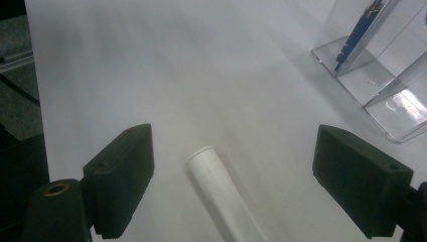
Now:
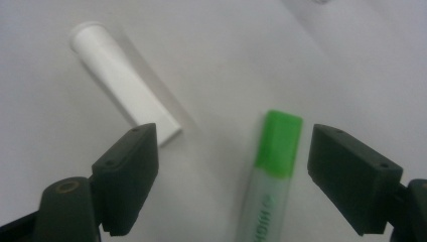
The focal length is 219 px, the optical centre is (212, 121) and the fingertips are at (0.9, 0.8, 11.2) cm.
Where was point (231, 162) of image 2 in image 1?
out of view
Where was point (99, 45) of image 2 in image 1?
[211, 168]
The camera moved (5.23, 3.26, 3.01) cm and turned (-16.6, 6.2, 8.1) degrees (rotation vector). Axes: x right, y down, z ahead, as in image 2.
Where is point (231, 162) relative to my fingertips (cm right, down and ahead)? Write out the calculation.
Same point in image 1: out of view, so can't triangulate
Depth ≈ 14.7 cm
Right of the camera = (x − centre x) × depth / focal length = (231 − 212) × 14.7 / 219 = 1.3 cm
Down from the camera = (y − centre y) × depth / focal length = (162 − 121) × 14.7 / 219 = 2.8 cm
Offset = (right, down, depth) − fingertips = (1.3, 2.8, 14.7) − (0.9, 0.8, 11.2) = (0.4, 2.0, 3.5) cm
Would the fingertips close on that exact spot? no
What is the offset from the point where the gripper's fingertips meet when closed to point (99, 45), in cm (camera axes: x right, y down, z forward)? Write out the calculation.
Same point in image 1: (211, 168)
Lens distortion: small
Corrected for the turn = (211, 168) rotated by (16.6, -6.2, -8.1) degrees = (189, 105)
Shift in x = 189 − 99 = 90 px
Pixels from centre = 189 − 212 = -23 px
Depth = (focal length × move right − pixels from centre × move ahead) / shift = (219 × 5.23 − (-23) × 3.01) / 90 = (1145.37 − (-69.23)) / 90 = 1214.6 / 90 = 13.5 cm
Right of the camera = (x − centre x) × depth / focal length = (99 − 212) × 13.5 / 219 = -7.0 cm
Down from the camera = (y − centre y) × depth / focal length = (45 − 121) × 13.5 / 219 = -4.7 cm
Offset = (right, down, depth) − fingertips = (-7.0, -4.7, 13.5) − (0.9, 0.8, 11.2) = (-7.9, -5.5, 2.3) cm
Would the fingertips close on that exact spot? no
